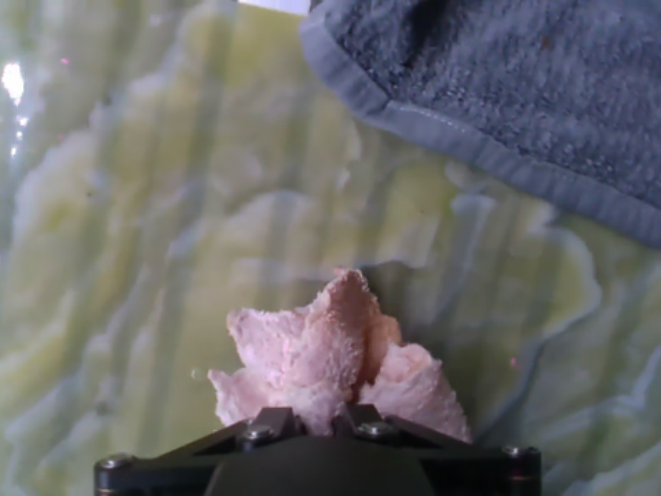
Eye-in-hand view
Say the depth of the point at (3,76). Approximately 26.5 centimeters.
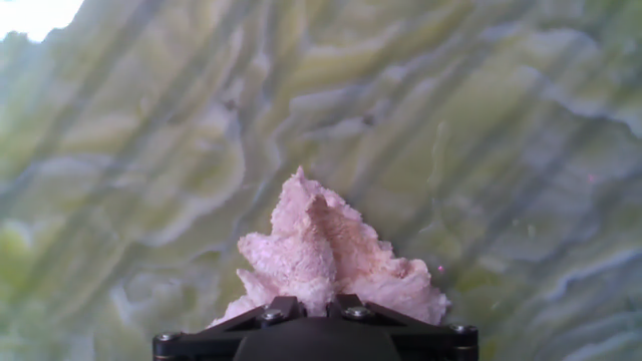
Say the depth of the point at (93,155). Approximately 26.9 centimeters.
